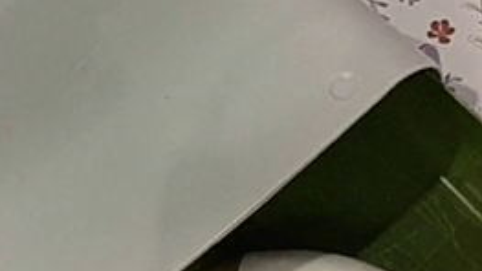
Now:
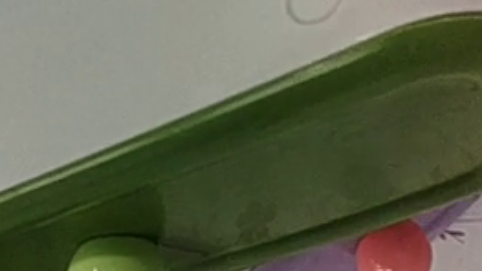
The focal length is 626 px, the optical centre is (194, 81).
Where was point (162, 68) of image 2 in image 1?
[250, 121]
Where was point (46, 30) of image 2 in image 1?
[157, 124]
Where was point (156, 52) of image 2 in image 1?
[242, 115]
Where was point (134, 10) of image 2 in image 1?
[217, 98]
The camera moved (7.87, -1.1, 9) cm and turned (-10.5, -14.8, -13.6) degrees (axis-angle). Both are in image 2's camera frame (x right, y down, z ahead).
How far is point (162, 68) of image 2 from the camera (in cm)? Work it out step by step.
Match in image 1: (250, 121)
Lens distortion: small
Without the rotation = (250, 121) rotated by (10.5, 14.8, 13.6) degrees = (422, 38)
Parallax in x = 422 - 162 = 260 px
Pixels from centre = 422 - 194 = 228 px
Depth = (focal length * move right - pixels from centre * move ahead) / parallax = (626 * 7.87 - 228 * 9) / 260 = (4926.62 - 2052) / 260 = 2874.62 / 260 = 11.1 cm
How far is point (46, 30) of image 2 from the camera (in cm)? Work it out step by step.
Match in image 1: (157, 124)
Lens distortion: small
Without the rotation = (157, 124) rotated by (10.5, 14.8, 13.6) degrees = (324, 19)
Parallax in x = 324 - 46 = 278 px
Pixels from centre = 324 - 194 = 130 px
Depth = (focal length * move right - pixels from centre * move ahead) / parallax = (626 * 7.87 - 130 * 9) / 278 = (4926.62 - 1170) / 278 = 3756.62 / 278 = 13.5 cm
